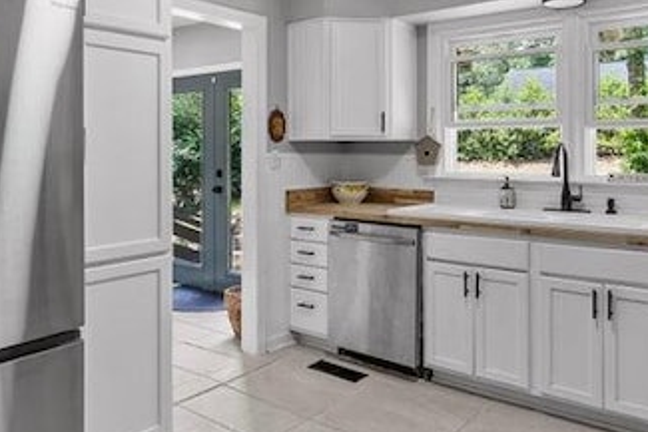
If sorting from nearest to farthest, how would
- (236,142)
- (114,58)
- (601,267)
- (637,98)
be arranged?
(114,58) < (601,267) < (637,98) < (236,142)

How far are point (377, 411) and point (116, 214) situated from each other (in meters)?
1.66

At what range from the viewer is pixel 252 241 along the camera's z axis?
12.7 ft

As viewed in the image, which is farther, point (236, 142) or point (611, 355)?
point (236, 142)

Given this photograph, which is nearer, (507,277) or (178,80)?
(507,277)

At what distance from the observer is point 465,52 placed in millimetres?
3966

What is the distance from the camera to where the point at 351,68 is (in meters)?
3.84

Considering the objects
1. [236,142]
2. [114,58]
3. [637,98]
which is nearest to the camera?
[114,58]

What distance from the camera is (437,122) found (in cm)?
406

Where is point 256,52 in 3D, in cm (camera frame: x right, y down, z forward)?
(-45, -109, 384)

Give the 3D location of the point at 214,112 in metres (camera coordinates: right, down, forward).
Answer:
(-1.00, -0.95, 5.29)

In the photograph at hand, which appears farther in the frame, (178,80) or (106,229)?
(178,80)

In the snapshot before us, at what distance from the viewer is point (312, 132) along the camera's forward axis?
3.90m

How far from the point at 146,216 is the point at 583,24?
2.72m

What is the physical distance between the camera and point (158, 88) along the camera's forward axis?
2427 millimetres

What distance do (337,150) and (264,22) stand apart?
1107mm

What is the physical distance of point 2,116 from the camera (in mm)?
1739

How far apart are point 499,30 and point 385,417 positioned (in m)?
2.44

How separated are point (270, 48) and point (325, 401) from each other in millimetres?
2210

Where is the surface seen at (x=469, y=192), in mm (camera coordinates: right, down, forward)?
(961, -171, 3926)

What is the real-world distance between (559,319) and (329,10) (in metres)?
2.31

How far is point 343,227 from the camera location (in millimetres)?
3718

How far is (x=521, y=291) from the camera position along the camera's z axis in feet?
9.99
